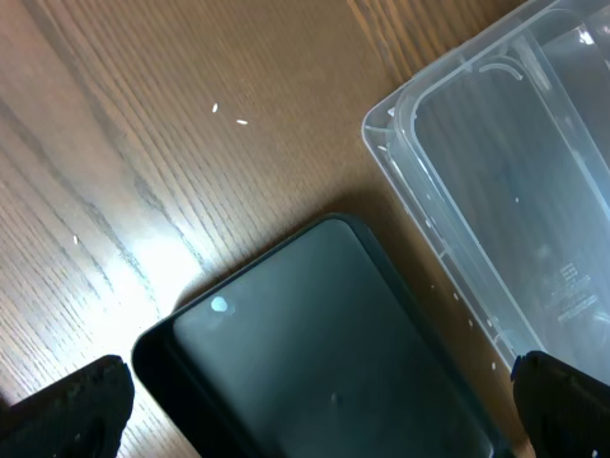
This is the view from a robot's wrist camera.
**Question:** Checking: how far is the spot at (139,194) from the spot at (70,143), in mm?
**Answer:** approx. 59 millimetres

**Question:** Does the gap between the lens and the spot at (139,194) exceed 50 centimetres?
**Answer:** no

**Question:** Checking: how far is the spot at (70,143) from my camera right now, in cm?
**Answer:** approx. 30.2 centimetres

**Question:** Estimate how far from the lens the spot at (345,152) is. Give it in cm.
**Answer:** approx. 30.4 centimetres

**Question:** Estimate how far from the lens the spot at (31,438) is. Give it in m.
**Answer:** approx. 0.065 metres

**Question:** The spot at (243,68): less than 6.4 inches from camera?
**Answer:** no

